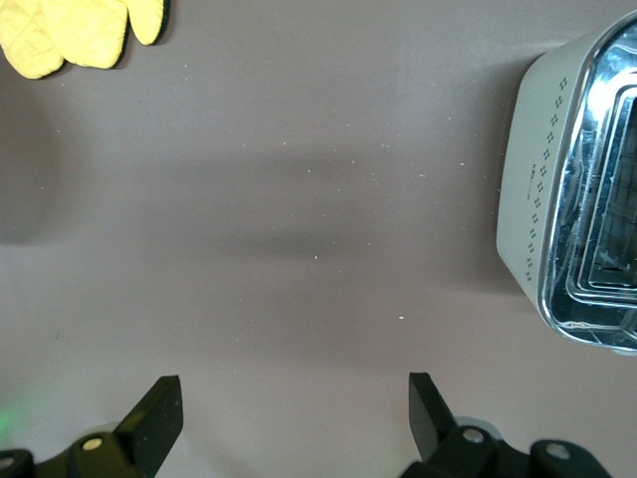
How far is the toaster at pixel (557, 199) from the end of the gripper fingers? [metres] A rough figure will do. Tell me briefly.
0.24 m away.
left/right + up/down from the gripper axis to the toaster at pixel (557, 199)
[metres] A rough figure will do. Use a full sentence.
Move the gripper 0.19 m to the right and 0.08 m up.
